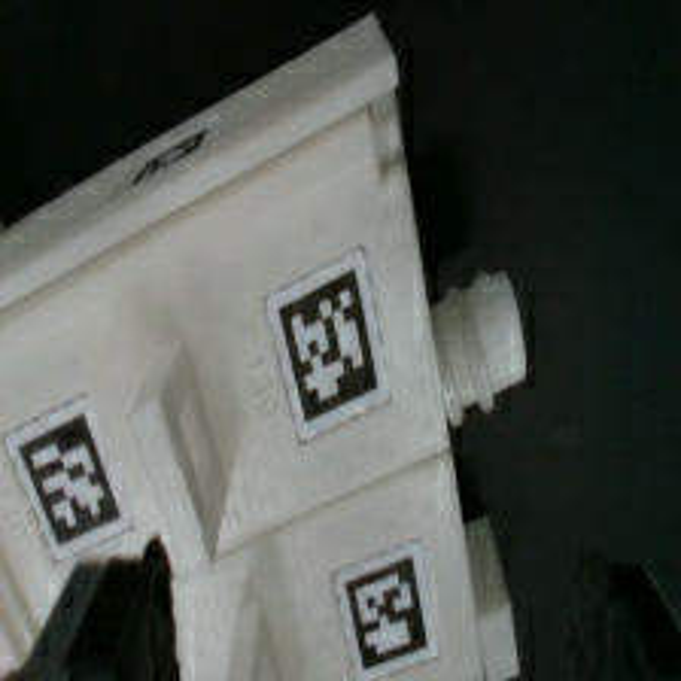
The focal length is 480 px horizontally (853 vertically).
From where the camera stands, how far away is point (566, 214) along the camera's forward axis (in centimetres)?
17.2

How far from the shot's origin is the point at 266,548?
134 mm

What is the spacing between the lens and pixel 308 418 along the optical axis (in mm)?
125

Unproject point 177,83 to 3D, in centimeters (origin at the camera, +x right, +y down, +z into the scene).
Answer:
(-5.5, -4.6, 15.8)

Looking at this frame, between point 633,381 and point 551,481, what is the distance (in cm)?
3.8

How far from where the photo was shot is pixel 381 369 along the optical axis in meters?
0.12

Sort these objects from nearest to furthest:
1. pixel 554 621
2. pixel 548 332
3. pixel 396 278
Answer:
pixel 396 278, pixel 548 332, pixel 554 621

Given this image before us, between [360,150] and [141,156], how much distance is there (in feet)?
0.26

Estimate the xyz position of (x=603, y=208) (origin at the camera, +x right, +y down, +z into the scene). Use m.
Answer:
(0.092, -0.026, 0.172)

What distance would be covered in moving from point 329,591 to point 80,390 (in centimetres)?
7.3

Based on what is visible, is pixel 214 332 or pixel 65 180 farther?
pixel 65 180

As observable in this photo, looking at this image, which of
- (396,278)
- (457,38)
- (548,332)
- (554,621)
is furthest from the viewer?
(554,621)

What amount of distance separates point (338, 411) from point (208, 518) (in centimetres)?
3.5

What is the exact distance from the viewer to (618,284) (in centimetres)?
17.9

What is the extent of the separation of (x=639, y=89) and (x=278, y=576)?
0.15m

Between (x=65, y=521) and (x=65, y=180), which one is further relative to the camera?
(x=65, y=180)

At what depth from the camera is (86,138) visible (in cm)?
16.1

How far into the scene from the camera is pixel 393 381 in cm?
12.2

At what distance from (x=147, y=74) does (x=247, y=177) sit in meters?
0.07

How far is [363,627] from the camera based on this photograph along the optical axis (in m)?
0.14

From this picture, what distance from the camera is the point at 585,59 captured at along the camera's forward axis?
0.16 metres

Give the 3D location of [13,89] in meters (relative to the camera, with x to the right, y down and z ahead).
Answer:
(-0.109, -0.045, 0.157)

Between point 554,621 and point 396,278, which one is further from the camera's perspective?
point 554,621
